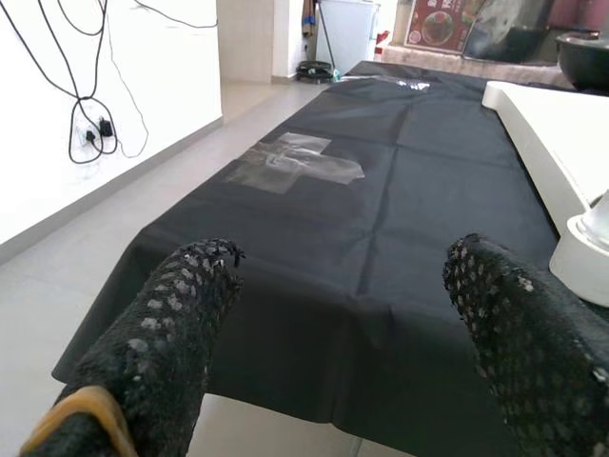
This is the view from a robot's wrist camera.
Input: 80 centimetres — is point column 407, row 165 closer than that to the camera? Write 1 for yes and 0 for no.
Output: 1
Input: Would point column 503, row 74 be farther from the viewpoint than point column 527, row 159? Write 1 for yes and 0 for no.
Output: 1
Input: whats closer to the camera point column 336, row 249 or point column 337, row 203
Output: point column 336, row 249
Input: the depth at point column 582, row 239? (Unit: cm) No need to be exact. Write numbers in words.
Output: twenty-two centimetres
